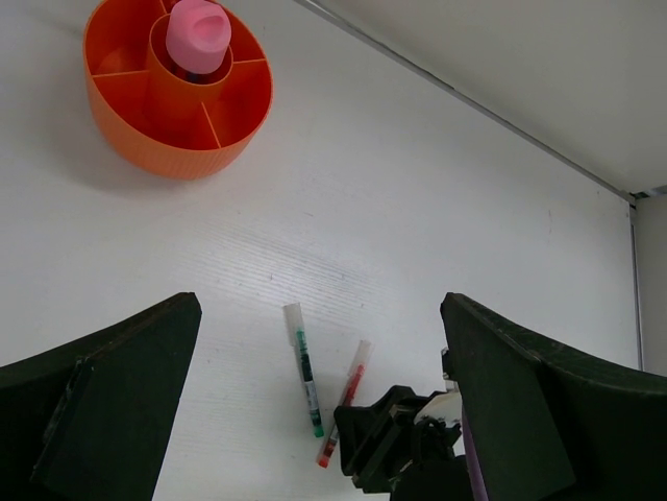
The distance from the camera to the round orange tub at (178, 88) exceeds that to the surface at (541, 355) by 22 cm.
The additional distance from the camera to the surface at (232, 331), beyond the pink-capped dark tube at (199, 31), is 13 cm.
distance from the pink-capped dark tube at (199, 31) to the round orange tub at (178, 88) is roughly 5 cm
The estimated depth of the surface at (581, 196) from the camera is 76 cm.
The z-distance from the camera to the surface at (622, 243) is 80 cm.
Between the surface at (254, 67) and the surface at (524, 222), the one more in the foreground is the surface at (254, 67).
